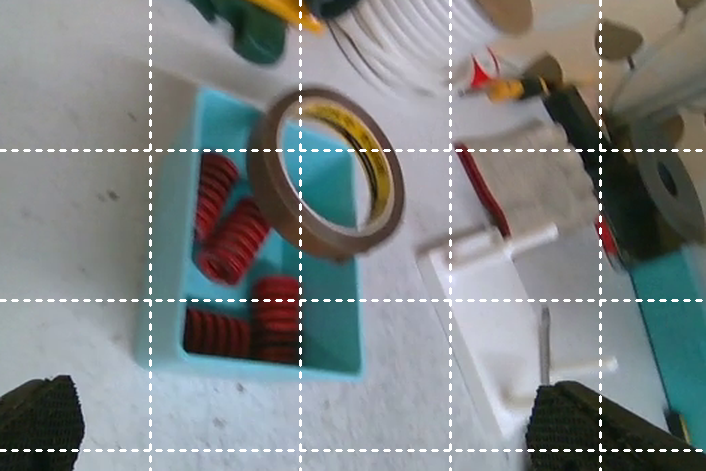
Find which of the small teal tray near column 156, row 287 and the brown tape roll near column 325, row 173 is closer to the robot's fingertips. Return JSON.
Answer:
{"estimate": "small teal tray"}
